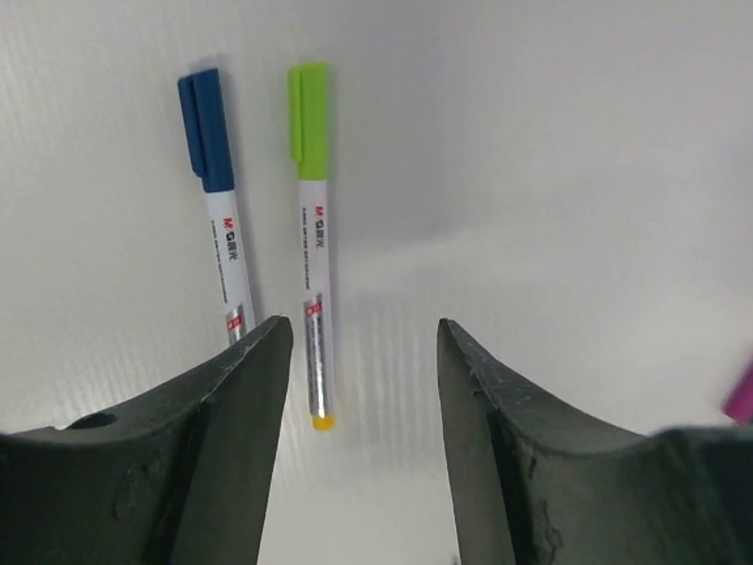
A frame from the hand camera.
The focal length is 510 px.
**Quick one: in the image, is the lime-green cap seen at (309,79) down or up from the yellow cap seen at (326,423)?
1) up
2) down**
1

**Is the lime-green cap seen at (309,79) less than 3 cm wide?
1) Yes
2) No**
1

